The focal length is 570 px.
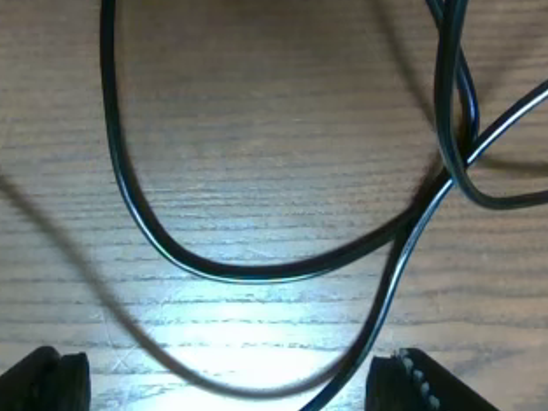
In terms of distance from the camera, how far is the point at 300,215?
197mm

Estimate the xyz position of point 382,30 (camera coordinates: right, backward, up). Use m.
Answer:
(0.035, -0.188, 0.058)

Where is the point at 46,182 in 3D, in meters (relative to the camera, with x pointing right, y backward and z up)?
(-0.076, -0.184, 0.008)

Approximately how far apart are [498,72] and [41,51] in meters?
0.152

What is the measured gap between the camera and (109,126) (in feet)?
0.597

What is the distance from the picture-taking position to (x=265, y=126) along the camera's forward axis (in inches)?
7.46

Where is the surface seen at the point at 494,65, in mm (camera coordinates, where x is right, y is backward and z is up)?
(74, -196, 47)

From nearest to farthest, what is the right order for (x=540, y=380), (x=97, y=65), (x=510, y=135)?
(x=97, y=65), (x=510, y=135), (x=540, y=380)

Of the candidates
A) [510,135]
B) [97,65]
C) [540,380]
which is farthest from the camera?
[540,380]

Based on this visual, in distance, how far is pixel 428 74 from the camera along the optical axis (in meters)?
0.193

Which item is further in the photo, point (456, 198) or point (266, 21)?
point (456, 198)

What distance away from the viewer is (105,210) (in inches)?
7.41

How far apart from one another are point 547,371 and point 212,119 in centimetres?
15.6

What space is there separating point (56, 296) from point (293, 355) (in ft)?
0.282

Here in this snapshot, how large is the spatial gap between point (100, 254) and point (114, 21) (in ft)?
0.254

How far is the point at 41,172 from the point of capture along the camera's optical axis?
18.3 centimetres

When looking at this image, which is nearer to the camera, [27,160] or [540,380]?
[27,160]

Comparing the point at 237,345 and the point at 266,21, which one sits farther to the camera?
the point at 237,345

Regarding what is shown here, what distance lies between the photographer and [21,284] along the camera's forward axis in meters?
0.189

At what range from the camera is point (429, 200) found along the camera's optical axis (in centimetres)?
19.9

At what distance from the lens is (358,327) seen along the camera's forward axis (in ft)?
0.685

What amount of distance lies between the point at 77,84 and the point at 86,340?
3.47 inches

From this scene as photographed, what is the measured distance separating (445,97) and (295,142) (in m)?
0.050
